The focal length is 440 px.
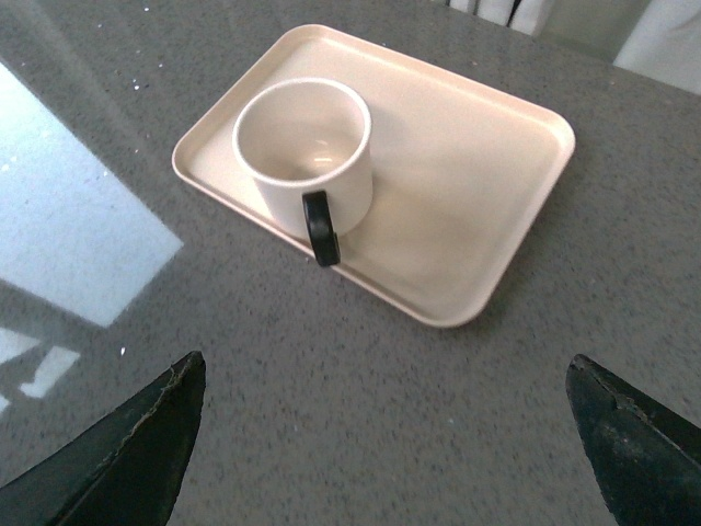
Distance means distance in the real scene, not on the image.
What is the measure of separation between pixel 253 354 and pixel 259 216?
0.118 meters

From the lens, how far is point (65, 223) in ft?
1.277

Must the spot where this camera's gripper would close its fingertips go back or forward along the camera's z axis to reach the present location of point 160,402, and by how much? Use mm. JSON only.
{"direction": "back", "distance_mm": 22}

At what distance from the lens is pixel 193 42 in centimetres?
48.3

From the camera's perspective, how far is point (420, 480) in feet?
0.903

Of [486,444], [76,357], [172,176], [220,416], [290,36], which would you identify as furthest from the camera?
[290,36]

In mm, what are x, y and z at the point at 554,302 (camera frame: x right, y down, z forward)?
(148, 25, 316)

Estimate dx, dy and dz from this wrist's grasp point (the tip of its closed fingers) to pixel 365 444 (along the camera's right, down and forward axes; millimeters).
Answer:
(2, 94, 187)

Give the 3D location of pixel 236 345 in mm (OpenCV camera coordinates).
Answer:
(-86, 58, 325)

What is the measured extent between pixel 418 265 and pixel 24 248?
0.343 metres

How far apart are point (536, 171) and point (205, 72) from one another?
0.347 metres

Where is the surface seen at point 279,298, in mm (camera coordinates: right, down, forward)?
(-55, 24, 338)

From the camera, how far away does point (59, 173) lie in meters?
0.415

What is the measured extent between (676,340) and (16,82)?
2.195ft

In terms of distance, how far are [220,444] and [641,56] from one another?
475 millimetres

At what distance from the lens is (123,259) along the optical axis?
0.368m

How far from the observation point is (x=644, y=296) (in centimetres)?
31.2

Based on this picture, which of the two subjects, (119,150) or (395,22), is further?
(395,22)

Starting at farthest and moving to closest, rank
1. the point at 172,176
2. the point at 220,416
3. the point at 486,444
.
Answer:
the point at 172,176
the point at 220,416
the point at 486,444

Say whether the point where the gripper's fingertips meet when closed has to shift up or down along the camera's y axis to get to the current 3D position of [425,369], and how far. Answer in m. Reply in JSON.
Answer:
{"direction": "down", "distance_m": 0.049}

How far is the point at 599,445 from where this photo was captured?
8.8cm

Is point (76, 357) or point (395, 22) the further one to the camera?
point (395, 22)

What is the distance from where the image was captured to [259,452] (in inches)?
11.48

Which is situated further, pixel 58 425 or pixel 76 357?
pixel 76 357

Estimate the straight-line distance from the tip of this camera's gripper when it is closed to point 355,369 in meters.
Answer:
0.215

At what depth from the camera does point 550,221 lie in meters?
0.345

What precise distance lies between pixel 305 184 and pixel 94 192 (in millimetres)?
247
